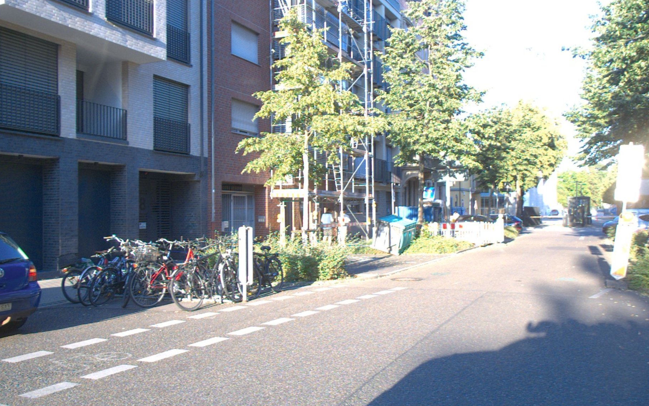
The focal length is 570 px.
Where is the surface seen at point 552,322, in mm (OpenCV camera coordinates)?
(3130, 1566, 7853)

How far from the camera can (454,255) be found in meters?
21.8

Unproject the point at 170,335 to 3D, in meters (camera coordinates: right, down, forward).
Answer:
(-2.08, 1.70, 7.76)

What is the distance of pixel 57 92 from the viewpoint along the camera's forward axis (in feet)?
47.7

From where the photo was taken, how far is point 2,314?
286 inches

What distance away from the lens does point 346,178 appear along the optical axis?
93.0ft

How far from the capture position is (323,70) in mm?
15234

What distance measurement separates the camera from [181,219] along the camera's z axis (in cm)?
2007

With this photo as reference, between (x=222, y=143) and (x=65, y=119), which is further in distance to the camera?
(x=222, y=143)

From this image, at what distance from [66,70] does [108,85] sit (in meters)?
2.35

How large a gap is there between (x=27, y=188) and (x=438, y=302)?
10580 millimetres

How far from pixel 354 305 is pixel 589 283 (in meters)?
5.97

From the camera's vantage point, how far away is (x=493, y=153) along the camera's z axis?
38.6 metres

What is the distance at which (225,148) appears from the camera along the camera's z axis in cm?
2096

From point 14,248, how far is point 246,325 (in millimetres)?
3382

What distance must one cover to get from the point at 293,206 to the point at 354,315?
1712 centimetres

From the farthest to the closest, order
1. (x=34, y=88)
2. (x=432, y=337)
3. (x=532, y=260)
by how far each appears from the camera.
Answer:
(x=532, y=260) → (x=34, y=88) → (x=432, y=337)

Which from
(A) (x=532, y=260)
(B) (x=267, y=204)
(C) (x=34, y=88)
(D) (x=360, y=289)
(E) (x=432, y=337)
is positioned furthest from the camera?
(B) (x=267, y=204)

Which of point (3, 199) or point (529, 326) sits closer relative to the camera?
point (529, 326)

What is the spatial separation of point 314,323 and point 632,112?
1712 centimetres

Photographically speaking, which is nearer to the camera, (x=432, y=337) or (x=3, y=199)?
(x=432, y=337)

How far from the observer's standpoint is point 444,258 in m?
20.3

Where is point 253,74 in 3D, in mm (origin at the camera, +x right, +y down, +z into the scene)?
(-2802, -4806, 22627)
